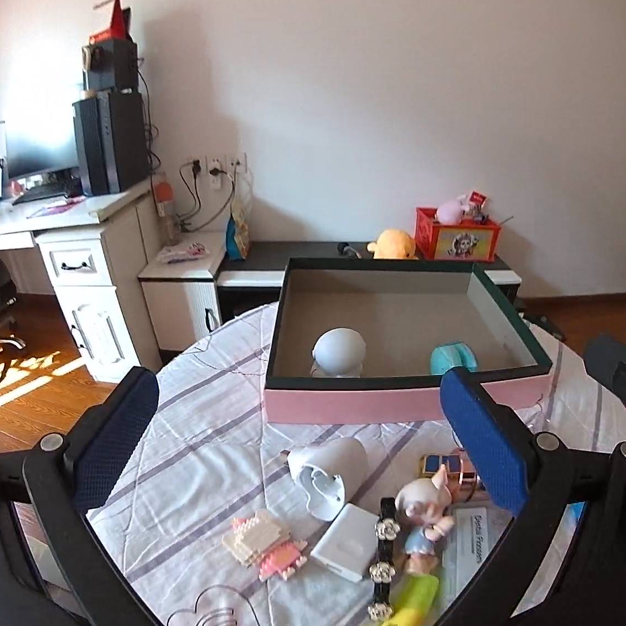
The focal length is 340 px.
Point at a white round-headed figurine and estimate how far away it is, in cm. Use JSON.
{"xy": [339, 352], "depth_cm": 29.2}
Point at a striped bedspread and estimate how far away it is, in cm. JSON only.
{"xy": [207, 462], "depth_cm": 24.8}
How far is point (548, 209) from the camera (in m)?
1.389
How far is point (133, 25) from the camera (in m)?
1.075
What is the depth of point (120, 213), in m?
1.042
